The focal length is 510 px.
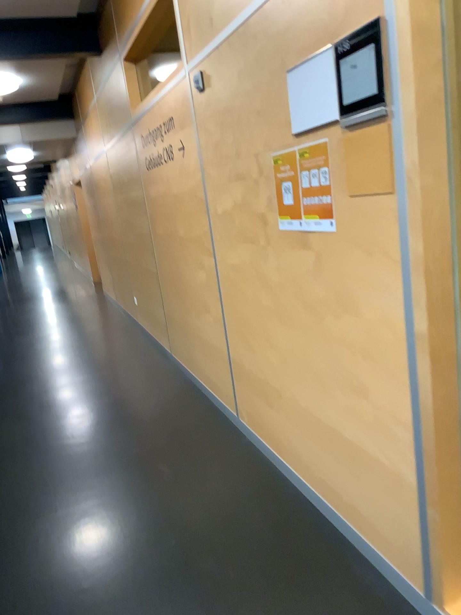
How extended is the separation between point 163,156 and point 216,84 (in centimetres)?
111

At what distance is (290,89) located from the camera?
1749mm

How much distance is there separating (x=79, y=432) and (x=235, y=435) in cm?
110

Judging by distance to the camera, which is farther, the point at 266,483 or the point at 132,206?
the point at 132,206

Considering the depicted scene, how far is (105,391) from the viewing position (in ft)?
13.4

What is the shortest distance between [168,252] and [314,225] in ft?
7.33

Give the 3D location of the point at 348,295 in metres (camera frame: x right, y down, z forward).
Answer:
(0.39, -0.02, 1.69)

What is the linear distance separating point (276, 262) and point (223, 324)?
90cm

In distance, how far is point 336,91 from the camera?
1.50 metres

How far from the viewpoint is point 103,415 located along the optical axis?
3.63m

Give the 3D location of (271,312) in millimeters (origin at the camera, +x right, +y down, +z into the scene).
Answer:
(191, 53, 2320)

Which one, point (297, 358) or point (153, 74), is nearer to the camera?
point (297, 358)

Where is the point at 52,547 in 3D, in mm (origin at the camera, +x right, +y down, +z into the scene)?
(-775, 1084, 2238)

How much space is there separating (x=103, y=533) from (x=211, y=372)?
1.35 m

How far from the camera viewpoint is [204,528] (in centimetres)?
223

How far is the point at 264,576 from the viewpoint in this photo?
75.0 inches

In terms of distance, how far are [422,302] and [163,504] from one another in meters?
1.68

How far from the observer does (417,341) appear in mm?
1404

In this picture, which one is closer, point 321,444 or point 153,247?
point 321,444

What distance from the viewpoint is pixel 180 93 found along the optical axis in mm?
2947

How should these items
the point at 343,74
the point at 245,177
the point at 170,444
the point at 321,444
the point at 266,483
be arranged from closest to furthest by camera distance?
the point at 343,74 < the point at 321,444 < the point at 245,177 < the point at 266,483 < the point at 170,444

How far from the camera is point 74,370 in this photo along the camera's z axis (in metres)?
4.74

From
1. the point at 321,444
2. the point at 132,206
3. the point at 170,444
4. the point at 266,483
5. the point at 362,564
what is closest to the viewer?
the point at 362,564
